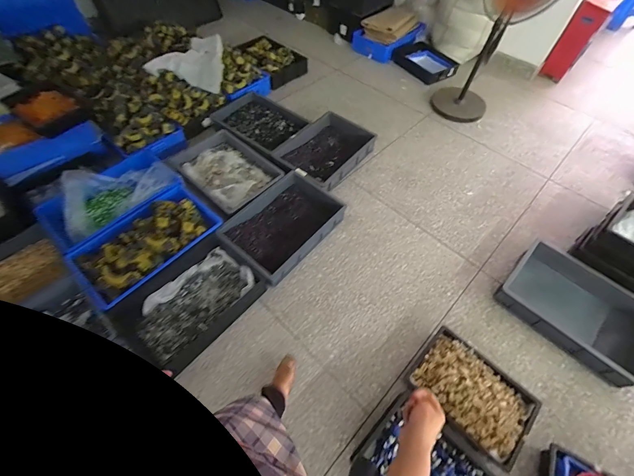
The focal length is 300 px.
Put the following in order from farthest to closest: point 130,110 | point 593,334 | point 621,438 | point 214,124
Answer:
1. point 214,124
2. point 130,110
3. point 593,334
4. point 621,438

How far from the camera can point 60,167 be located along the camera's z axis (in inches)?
69.67

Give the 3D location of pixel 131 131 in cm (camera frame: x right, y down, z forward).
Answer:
(-109.8, -62.9, 178.6)

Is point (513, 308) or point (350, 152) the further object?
point (350, 152)

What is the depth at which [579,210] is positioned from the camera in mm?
1717

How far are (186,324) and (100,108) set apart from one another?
1389mm

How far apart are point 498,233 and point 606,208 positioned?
66.6 cm

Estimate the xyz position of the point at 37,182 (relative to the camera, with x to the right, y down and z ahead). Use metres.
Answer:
(-1.628, -0.325, 1.755)

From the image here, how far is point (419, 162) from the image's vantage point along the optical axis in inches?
74.70

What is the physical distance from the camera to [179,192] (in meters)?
1.606

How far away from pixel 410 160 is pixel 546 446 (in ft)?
4.965

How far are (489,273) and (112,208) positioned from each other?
6.506 ft

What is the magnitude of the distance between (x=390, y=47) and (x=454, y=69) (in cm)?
53.8

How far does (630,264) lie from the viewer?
1298 millimetres

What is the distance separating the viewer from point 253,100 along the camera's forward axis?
2075mm

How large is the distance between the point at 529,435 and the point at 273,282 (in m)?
1.163

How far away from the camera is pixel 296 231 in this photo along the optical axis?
5.324 feet

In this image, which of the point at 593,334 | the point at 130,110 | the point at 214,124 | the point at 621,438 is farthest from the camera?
the point at 214,124

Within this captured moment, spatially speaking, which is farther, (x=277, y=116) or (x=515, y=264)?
(x=277, y=116)

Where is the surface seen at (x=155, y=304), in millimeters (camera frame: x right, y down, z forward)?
(-745, 308, 1391)

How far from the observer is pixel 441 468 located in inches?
38.25

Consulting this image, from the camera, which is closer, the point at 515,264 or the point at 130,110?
the point at 515,264

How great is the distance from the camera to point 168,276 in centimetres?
142.5
